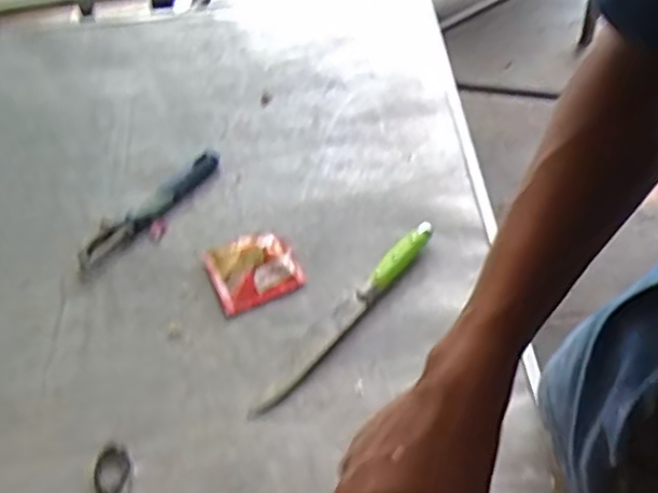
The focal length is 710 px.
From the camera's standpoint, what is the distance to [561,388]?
0.50 m

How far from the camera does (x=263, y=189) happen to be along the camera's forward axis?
0.76m

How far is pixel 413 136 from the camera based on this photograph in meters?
0.79

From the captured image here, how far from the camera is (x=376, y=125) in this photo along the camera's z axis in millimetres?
808

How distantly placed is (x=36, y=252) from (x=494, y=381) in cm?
54.4

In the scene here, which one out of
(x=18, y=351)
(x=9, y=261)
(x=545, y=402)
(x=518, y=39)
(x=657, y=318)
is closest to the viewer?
(x=657, y=318)

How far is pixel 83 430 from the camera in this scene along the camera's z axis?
1.938ft

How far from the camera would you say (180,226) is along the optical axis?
0.72m

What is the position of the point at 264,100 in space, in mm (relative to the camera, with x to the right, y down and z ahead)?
(-77, -174, 845)

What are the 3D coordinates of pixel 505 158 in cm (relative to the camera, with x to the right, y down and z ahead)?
(46.6, -23.2, 186.1)

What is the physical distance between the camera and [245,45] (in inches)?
35.37

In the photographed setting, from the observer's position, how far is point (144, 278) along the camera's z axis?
68.0 cm

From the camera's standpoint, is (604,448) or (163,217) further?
(163,217)

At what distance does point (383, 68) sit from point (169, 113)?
26.5cm

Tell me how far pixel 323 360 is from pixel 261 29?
48.9 centimetres

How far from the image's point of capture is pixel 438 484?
1.193ft

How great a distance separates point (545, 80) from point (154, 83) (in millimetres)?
1537

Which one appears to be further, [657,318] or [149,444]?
[149,444]

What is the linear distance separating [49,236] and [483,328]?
1.797 ft

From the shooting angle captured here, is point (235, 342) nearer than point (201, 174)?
Yes

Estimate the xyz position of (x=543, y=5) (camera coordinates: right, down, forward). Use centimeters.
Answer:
(63.8, -71.7, 209.8)

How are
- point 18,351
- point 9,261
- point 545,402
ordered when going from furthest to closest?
point 9,261, point 18,351, point 545,402

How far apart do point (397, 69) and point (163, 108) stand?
0.29 meters
